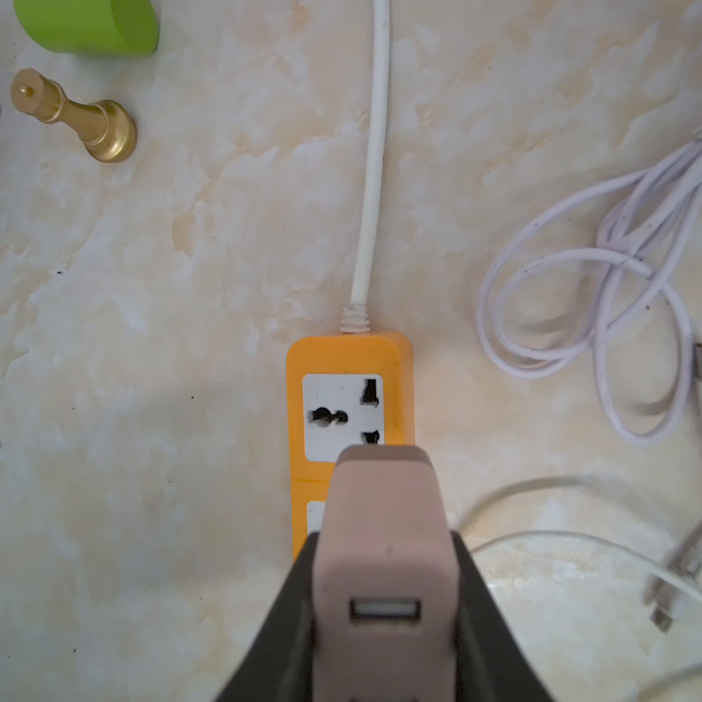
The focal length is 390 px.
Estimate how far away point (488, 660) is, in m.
0.06
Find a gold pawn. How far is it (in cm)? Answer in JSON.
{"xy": [104, 125], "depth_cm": 19.5}
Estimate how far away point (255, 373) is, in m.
0.20
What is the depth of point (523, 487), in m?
0.17
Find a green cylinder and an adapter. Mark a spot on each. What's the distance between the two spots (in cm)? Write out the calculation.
Green cylinder: pixel (65, 25), depth ≈ 18.5 cm
Adapter: pixel (350, 374), depth ≈ 14.8 cm
Gap across the image ≈ 20.4 cm
Depth gap = 18.5 - 14.8 = 3.7 cm
Distance = √(gap across the image² + depth gap²) = √(20.4² + 3.7²) = 20.7 cm
